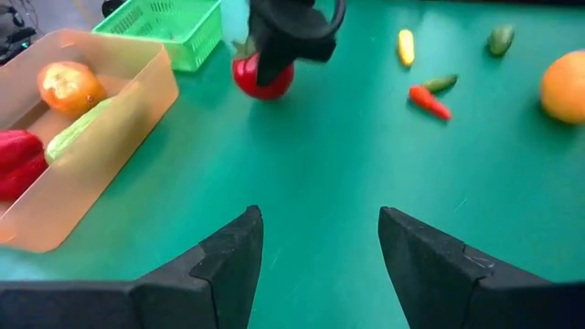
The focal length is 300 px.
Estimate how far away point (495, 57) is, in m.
0.37
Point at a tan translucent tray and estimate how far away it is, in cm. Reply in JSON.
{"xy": [129, 62], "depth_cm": 39.4}
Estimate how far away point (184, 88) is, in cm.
39.6
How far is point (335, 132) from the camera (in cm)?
32.6
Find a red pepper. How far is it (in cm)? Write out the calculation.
Location: (423, 99)
Edge pixels: (411, 87), (444, 118)
Span in the image = sqrt((444 - 411)^2 + (118 - 87)^2) = 45 px
Physical span ≈ 4.9 cm
Depth = focal length * physical span / span in the image = 300 * 4.9 / 45 = 32.7 cm
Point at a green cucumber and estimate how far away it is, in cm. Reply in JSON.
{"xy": [435, 85], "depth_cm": 33.6}
